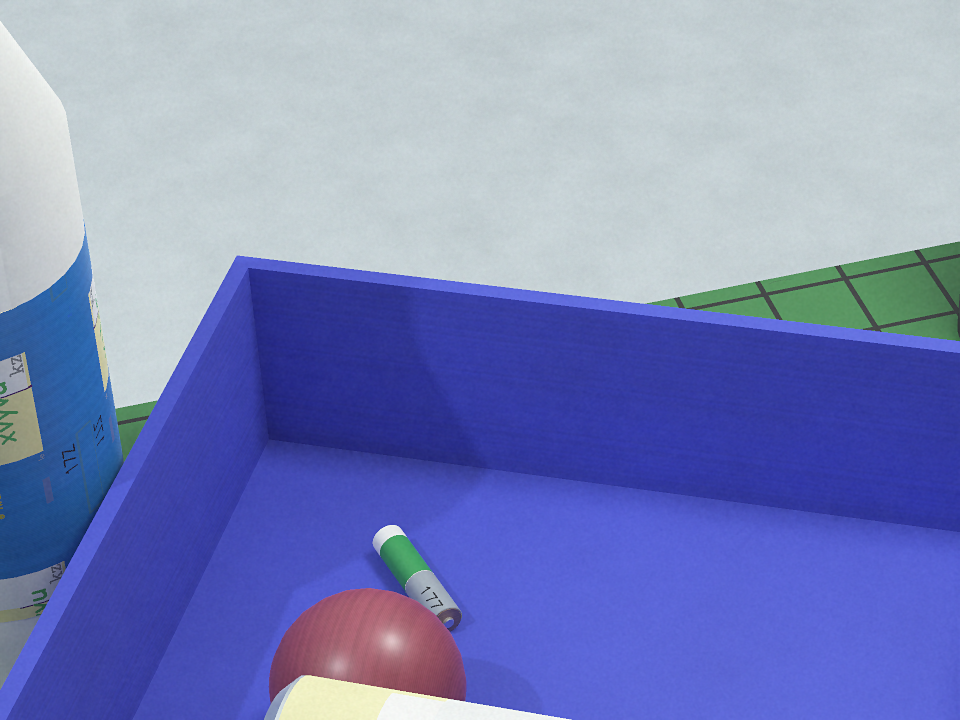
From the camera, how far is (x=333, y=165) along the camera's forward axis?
88.24 inches

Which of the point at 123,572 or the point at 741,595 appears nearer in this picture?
the point at 123,572

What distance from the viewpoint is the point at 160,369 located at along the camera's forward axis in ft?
6.69

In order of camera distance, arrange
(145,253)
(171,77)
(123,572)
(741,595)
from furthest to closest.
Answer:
(171,77) → (145,253) → (741,595) → (123,572)

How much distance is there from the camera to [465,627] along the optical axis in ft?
2.78

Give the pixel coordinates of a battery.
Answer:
[415, 575]

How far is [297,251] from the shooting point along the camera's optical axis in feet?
7.05

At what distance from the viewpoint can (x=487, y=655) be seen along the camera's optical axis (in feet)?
2.75

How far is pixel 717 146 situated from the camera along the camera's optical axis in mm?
2238

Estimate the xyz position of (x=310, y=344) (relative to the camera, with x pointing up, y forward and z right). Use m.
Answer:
(0.005, 0.892, -0.055)

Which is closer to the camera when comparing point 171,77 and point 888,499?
point 888,499

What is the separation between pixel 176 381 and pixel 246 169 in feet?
4.66

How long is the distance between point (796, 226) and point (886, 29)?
304 mm

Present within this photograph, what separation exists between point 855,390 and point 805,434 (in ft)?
0.08

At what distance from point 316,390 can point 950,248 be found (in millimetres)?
248

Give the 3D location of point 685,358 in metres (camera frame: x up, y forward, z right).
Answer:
(0.000, 0.856, 0.064)

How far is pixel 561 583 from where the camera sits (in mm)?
861

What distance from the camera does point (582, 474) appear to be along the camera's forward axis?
2.942 feet
